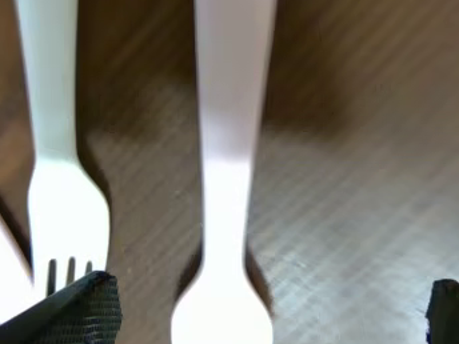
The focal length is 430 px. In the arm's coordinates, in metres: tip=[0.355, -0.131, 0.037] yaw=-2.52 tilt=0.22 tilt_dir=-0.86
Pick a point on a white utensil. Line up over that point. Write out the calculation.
White utensil: pixel (68, 207)
Going straight down, the gripper lands at: (274, 231)
Offset right in the picture ≈ -0.066 m
Offset up in the picture ≈ 0.008 m
Picture right, in the arm's axes = (cos(yaw), sin(yaw)) = (cos(-2.52), sin(-2.52)) = (-0.813, -0.582)
Picture up, in the arm's axes = (-sin(yaw), cos(yaw)) = (0.582, -0.813)
Move = offset right * picture right + offset up * picture up = -0.066 * (-0.813, -0.582) + 0.008 * (0.582, -0.813) = (0.058, 0.032) m
Goal = tip + move = (0.355, -0.131) + (0.058, 0.032) = (0.413, -0.099) m
Distance to move = sqrt(0.058^2 + 0.032^2) = 0.066 m
Lined up already (within 0.02 m)? 0.066 >= 0.02, so no
